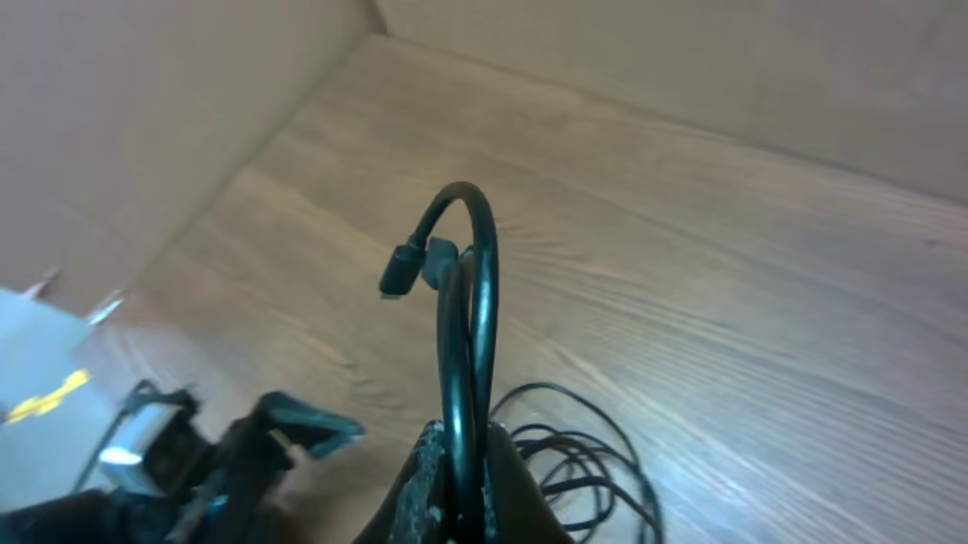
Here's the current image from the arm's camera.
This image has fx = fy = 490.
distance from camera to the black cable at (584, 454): 0.529m
